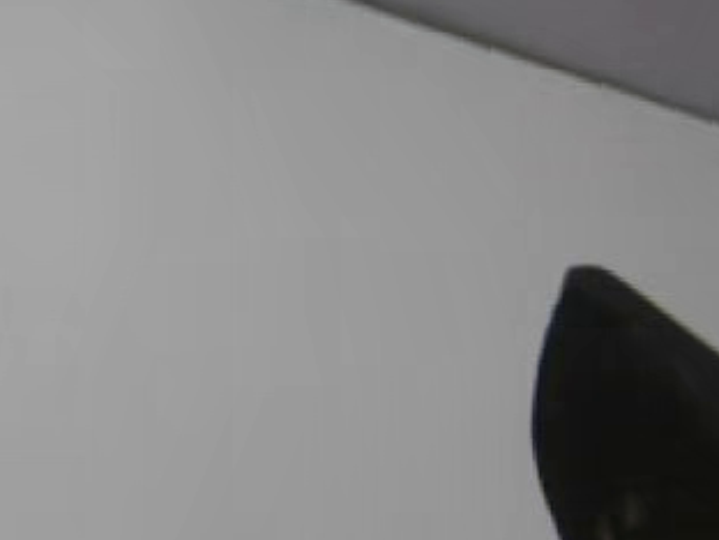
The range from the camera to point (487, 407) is 13 inches.
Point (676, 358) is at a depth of 4 inches.
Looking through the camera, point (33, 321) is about 11 inches away.
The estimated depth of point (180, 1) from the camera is 15 inches.
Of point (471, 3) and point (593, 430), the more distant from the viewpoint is point (471, 3).
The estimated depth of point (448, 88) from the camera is 16 inches.
